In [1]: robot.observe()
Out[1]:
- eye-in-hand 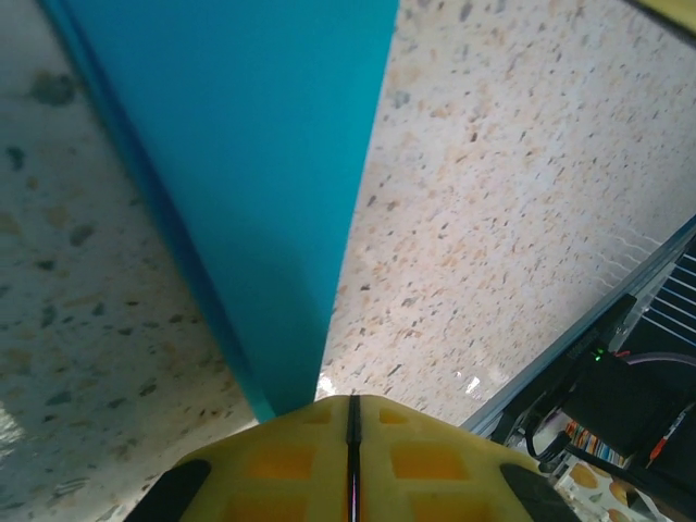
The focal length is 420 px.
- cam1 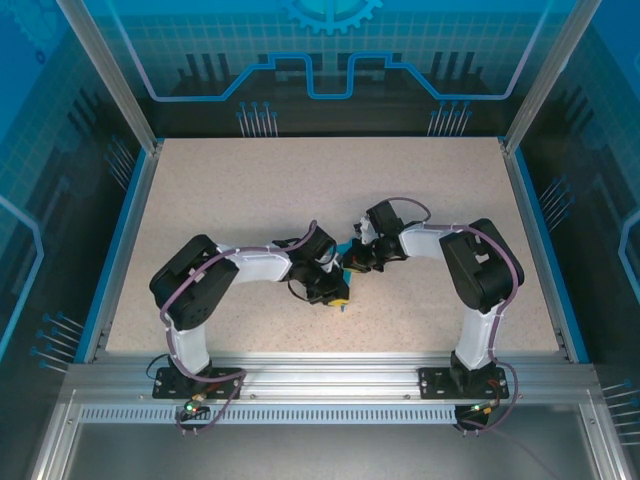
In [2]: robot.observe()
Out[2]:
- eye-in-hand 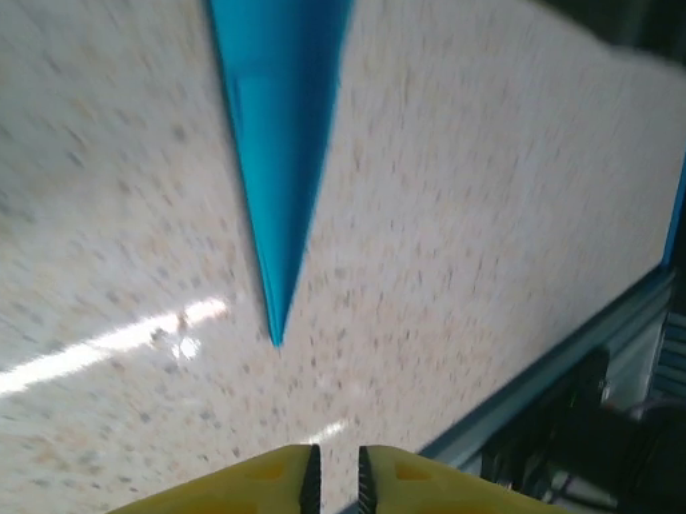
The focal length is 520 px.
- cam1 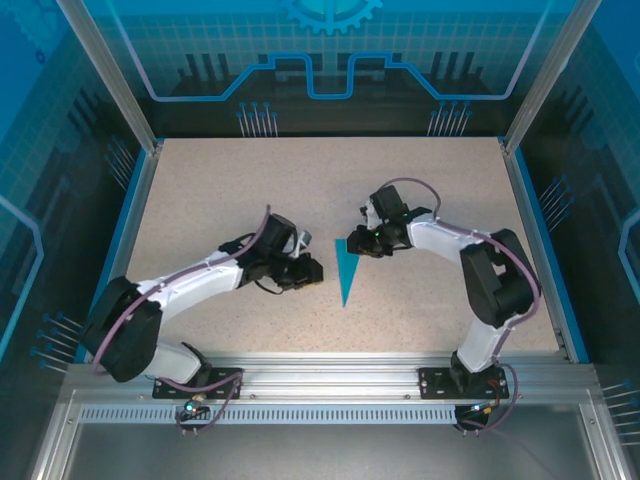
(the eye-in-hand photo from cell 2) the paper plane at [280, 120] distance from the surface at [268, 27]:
1.1 in
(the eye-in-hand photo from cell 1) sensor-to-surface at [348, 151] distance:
2.7 in
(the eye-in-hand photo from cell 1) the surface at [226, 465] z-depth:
2.4 in
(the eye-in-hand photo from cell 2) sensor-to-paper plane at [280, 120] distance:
7.0 in
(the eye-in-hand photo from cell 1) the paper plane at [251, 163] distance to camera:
2.3 in
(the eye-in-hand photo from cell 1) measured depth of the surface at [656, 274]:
18.0 in
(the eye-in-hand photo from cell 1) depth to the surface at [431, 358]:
5.7 in
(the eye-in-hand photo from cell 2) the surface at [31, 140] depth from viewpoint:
5.0 in
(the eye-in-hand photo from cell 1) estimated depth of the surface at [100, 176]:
1.9 in
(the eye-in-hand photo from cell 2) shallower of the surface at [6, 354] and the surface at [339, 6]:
The surface at [6, 354]
